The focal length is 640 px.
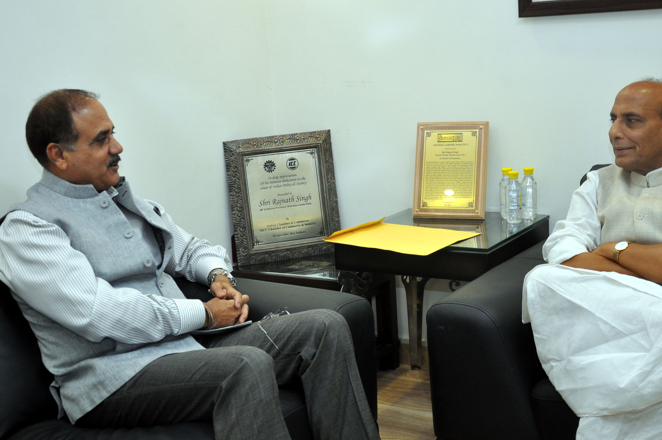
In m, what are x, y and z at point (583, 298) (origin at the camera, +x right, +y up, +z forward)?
(0.62, -0.19, 1.53)

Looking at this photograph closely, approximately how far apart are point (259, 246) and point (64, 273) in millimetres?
1176

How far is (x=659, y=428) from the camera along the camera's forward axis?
1.42 meters

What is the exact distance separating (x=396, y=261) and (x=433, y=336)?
47 cm

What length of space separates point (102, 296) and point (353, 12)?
5.59 feet

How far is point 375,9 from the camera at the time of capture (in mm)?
2669

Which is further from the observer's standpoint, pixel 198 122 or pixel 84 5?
pixel 198 122

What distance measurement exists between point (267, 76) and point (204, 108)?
453 mm

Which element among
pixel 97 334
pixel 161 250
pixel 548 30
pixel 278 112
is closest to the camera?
pixel 97 334

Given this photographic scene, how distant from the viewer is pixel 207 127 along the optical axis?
2.63m

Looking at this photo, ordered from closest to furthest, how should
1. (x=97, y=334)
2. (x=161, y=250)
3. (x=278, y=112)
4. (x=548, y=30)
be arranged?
(x=97, y=334)
(x=161, y=250)
(x=548, y=30)
(x=278, y=112)

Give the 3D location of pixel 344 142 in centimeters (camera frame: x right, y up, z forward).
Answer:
(6, 35, 285)

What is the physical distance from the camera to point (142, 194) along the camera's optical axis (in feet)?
7.73

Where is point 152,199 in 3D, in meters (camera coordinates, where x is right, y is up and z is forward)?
(-0.67, 0.08, 2.40)

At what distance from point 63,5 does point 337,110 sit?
47.3 inches

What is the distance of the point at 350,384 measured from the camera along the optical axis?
5.54 ft

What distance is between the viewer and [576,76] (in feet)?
7.58

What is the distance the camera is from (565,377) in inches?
59.8

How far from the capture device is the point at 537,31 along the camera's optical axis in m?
2.35

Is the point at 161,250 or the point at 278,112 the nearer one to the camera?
the point at 161,250

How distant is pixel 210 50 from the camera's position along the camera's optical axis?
8.64ft

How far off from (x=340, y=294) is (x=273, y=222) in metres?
0.84

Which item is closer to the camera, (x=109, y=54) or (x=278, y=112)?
(x=109, y=54)
